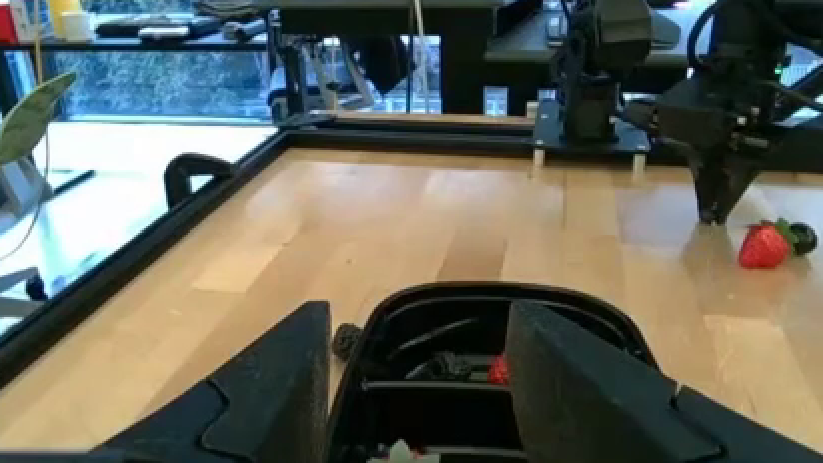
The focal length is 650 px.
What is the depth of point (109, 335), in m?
0.444
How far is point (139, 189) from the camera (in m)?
2.796
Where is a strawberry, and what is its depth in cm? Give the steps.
Position in the image: (769, 239)
Edges: (743, 244), (793, 244)
Apparent size = 793 - 743 = 50 px
Physical size: about 3.6 cm
Depth = focal length * physical size / apparent size = 650 * 3.6 / 50 = 46.8 cm
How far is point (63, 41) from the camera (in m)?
1.993
